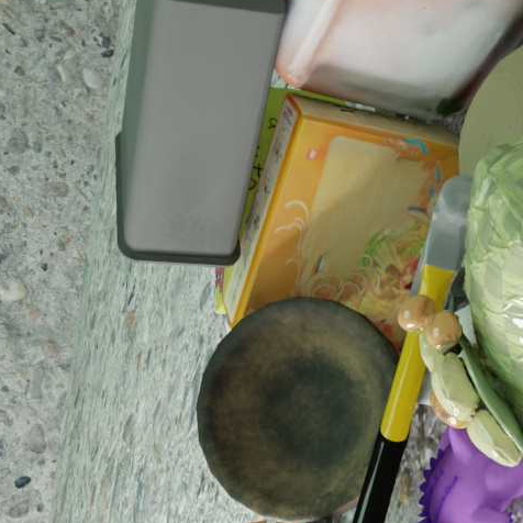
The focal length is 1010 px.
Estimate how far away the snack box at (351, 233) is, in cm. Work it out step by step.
Edge pixels: (310, 97), (235, 326)
True size ≈ 19.5 cm
Size in pixels = √((310 − 235)² + (326 − 97)²) = 241 px
Distance = focal length × true size ÷ size in pixels = 1010 × 19.5 ÷ 241 = 81.7 cm
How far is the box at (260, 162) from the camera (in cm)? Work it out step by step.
Edge pixels: (335, 99), (215, 314)
True size ≈ 24.2 cm
Size in pixels = √((335 − 215)² + (314 − 99)²) = 246 px
Distance = focal length × true size ÷ size in pixels = 1010 × 24.2 ÷ 246 = 99.4 cm
